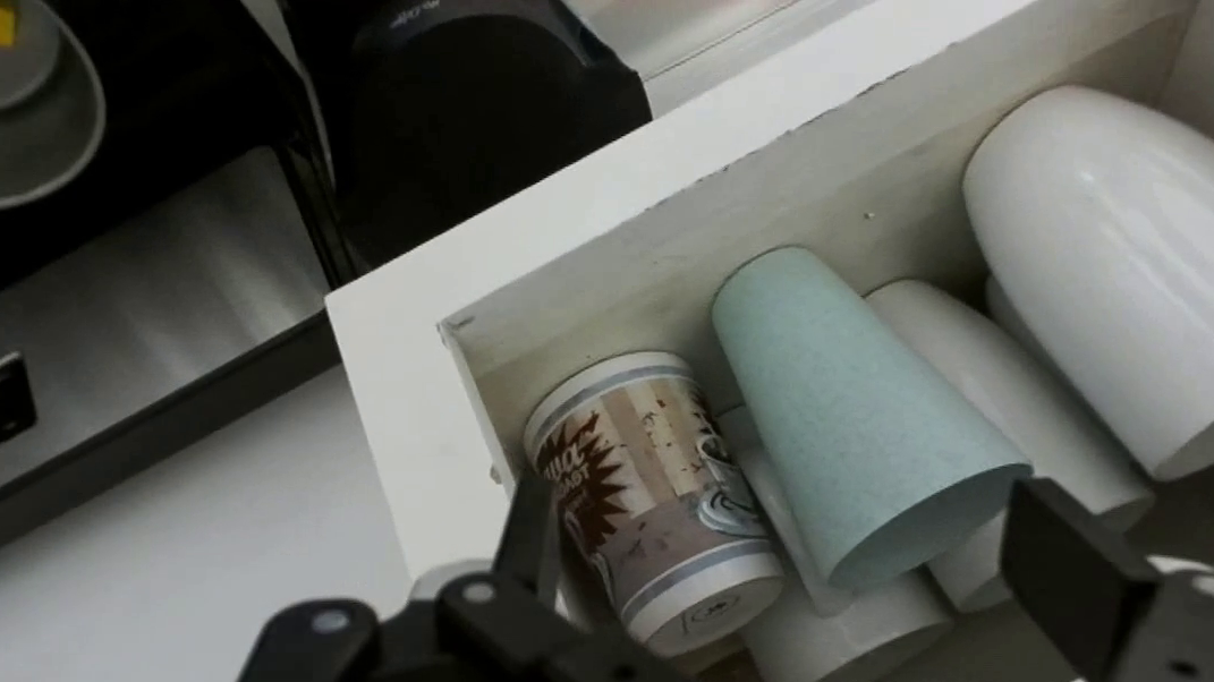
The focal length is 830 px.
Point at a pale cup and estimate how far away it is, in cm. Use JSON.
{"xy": [860, 398], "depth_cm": 30.3}
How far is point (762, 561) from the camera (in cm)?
33.4
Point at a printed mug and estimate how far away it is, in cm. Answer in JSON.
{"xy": [655, 487], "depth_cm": 33.8}
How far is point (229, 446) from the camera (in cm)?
68.1
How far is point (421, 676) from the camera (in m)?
0.11
